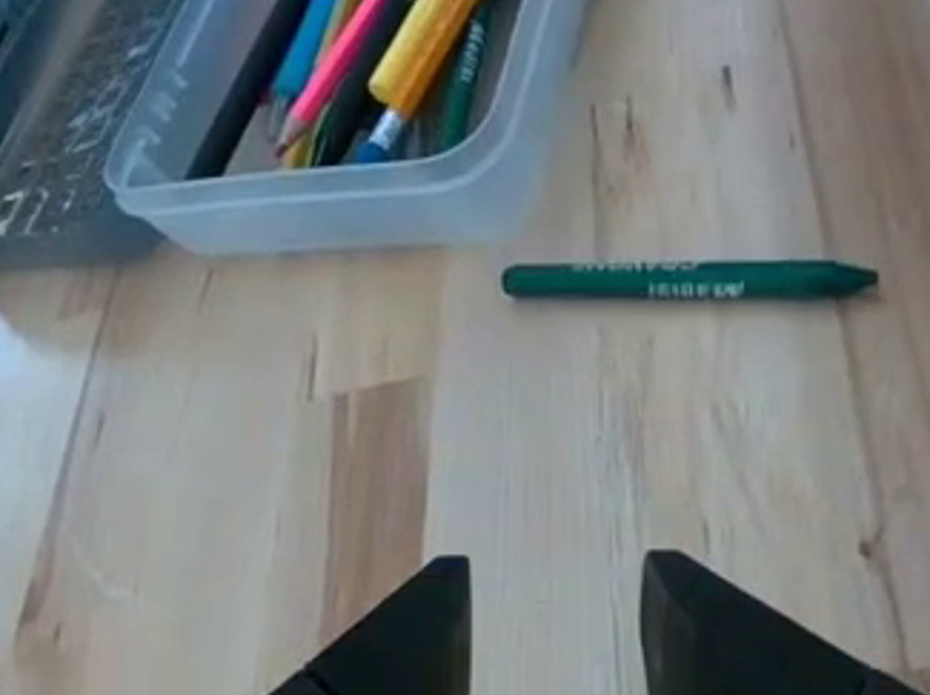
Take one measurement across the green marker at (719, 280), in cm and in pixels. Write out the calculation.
Real span: about 8.8 cm
Edge pixels: (502, 280), (877, 280)
Span in the image = 877 - 502 = 375 px
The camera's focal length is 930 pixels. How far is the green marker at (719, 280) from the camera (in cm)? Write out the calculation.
Distance from the camera = focal length * real span / span in the image = 930 * 8.8 / 375 = 21.8 cm
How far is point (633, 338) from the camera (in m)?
0.220
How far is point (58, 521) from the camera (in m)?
0.277
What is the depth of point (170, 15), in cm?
37.9
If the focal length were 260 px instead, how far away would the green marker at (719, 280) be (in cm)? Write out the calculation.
Distance from the camera = focal length * real span / span in the image = 260 * 8.8 / 375 = 6.1 cm
